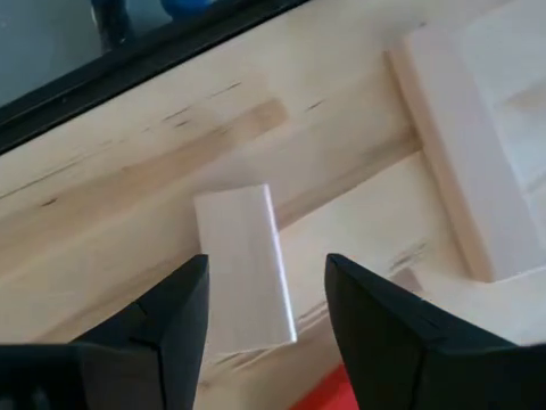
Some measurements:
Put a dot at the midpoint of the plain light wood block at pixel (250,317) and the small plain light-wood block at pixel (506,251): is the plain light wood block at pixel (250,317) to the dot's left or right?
Left.
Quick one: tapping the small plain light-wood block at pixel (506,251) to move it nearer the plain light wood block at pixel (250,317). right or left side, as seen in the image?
Right.
